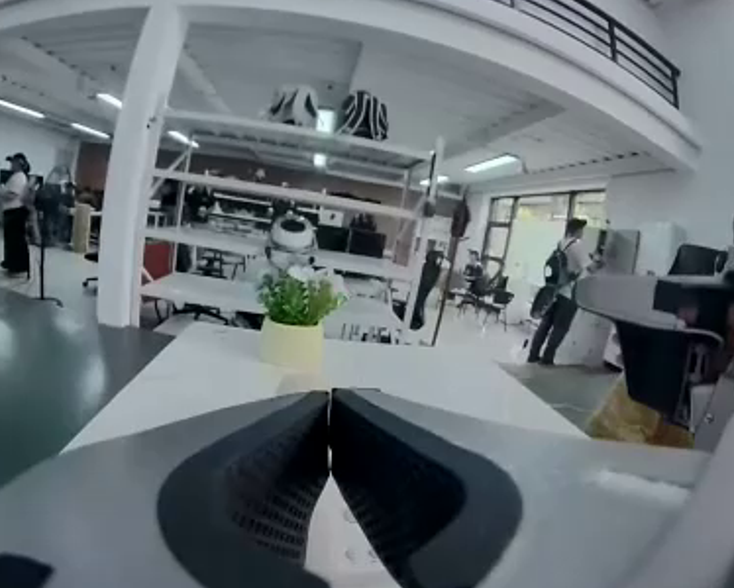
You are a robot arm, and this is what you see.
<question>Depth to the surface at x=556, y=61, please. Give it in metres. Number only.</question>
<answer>1.68</answer>
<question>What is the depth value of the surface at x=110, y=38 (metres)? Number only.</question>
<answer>1.62</answer>
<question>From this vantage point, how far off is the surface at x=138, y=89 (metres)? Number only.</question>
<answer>1.27</answer>
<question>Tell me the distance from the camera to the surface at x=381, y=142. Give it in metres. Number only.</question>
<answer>1.77</answer>
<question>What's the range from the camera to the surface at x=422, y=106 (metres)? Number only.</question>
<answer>3.08</answer>
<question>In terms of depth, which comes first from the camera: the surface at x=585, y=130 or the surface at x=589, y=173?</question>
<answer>surface at x=585, y=130</answer>
